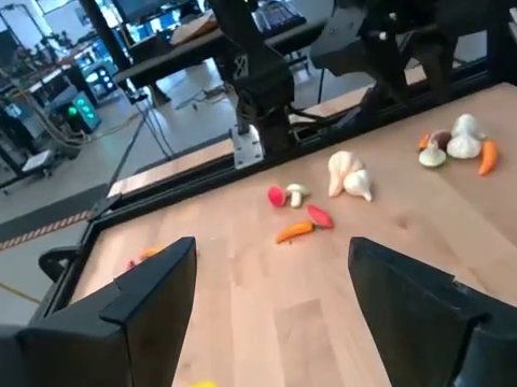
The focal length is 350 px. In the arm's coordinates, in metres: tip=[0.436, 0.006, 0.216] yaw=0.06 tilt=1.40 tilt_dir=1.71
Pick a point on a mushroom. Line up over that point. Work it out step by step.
Mushroom: at (298, 191)
Where the gripper would land: below the image
Gap right in the image ≈ -0.007 m
Gap up in the image ≈ 0.336 m
Image right, in the arm's axes = (cos(yaw), sin(yaw)) = (cos(0.06), sin(0.06)) = (0.998, 0.060)
Image up, in the arm's axes = (-sin(yaw), cos(yaw)) = (-0.060, 0.998)
Move = gap right * image right + gap up * image up = -0.007 * (0.998, 0.060) + 0.336 * (-0.060, 0.998) = (-0.027, 0.335) m
Target = tip + move = (0.436, 0.006) + (-0.027, 0.335) = (0.409, 0.341) m
Distance to move = sqrt((-0.027)^2 + 0.335^2) = 0.336 m
Lined up before moving (within 0.02 m)? 0.336 >= 0.02, so no
